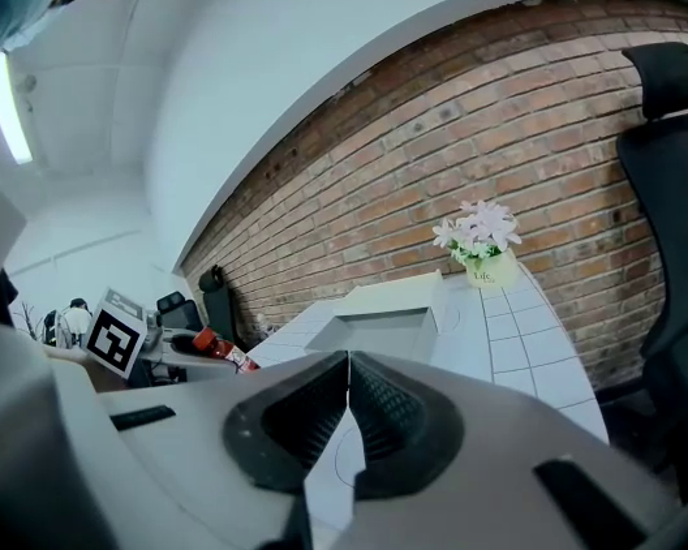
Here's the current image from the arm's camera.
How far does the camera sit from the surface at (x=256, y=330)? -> 143.8 cm.
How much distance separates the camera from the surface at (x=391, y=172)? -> 54.2 cm.
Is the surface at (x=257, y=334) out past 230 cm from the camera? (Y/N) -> N.
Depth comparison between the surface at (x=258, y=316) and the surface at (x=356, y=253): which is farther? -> The surface at (x=258, y=316).
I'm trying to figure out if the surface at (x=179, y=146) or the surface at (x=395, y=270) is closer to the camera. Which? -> The surface at (x=395, y=270).
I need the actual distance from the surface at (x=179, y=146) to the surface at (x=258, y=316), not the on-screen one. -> 131.3 cm.
